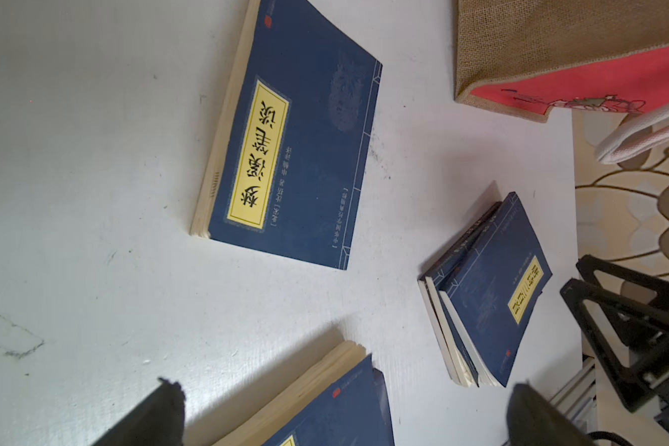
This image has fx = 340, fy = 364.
With respect to the gripper tips, the lateral displacement of the yellow label located at (269, 108) is 5.5 centimetres left.
With respect to the gripper tips, the lateral displacement of the book located at (279, 196) is 4.9 centimetres left.
Measured along the approach axis, the fingertips are short of the book located at (279, 196) by 16.1 centimetres.
